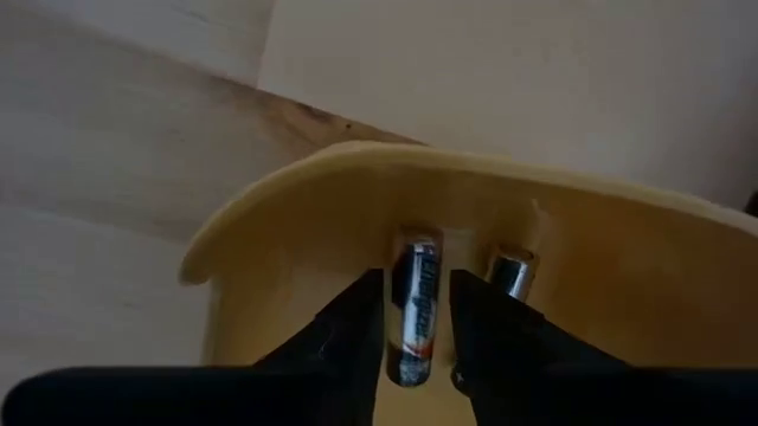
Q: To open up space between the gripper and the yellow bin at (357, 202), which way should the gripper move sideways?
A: Right.
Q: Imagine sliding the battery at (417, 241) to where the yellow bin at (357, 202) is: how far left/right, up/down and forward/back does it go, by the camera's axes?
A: 16 mm left; 10 mm up; 8 mm forward.
